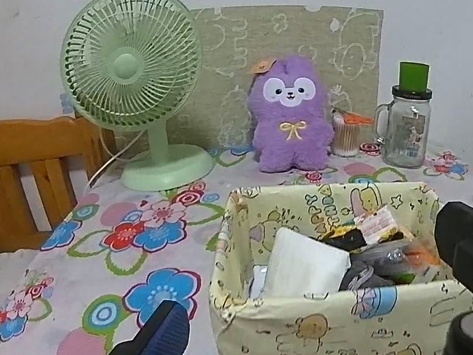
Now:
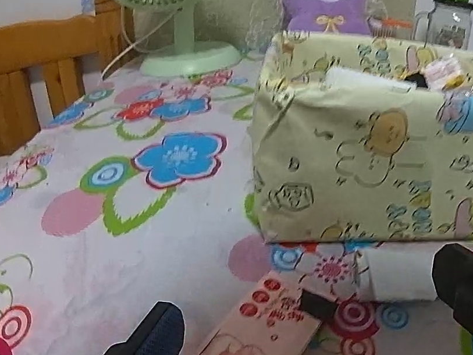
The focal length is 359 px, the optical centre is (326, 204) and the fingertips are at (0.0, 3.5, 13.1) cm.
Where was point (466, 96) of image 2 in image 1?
[376, 291]
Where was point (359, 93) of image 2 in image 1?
[285, 307]
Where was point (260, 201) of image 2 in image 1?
out of view
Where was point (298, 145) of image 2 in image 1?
[245, 339]
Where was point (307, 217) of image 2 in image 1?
out of view
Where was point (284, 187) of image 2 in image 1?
out of view
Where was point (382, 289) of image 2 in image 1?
out of view
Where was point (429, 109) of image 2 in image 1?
[344, 308]
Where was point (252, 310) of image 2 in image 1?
out of view
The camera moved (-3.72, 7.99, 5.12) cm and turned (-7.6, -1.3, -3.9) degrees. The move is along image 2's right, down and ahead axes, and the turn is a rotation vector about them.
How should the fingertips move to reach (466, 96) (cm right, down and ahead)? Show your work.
In image 1: (376, 291)
Lens distortion: too large to triangulate
Depth: about 16.3 cm
Right of the camera: about 7.0 cm
Down from the camera: about -5.4 cm
From the fingertips = (right, down, depth) - fingertips = (7.0, -5.4, 16.3) - (0.0, 3.5, 13.1) = (7.0, -8.9, 3.2) cm
Is that point where the fingertips would close? no
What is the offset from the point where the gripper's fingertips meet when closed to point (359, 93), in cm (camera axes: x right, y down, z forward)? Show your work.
In image 1: (285, 307)
Lens distortion: small
Without the rotation = (285, 307) rotated by (7.6, 1.3, 3.9) degrees = (289, 254)
Parallax in y = 254 - 93 = 161 px
Pixels from centre = 254 - 204 = 50 px
Depth = (focal length * move down - pixels from centre * move ahead) / parallax = (359 * 7.99 - 50 * 5.12) / 161 = (2868.41 - 256) / 161 = 2612.41 / 161 = 16.2 cm
Right of the camera: about 1.5 cm
Down from the camera: about -5.2 cm
From the fingertips = (right, down, depth) - fingertips = (1.5, -5.2, 16.2) - (0.0, 3.5, 13.1) = (1.5, -8.7, 3.1) cm
Is that point where the fingertips would close? no
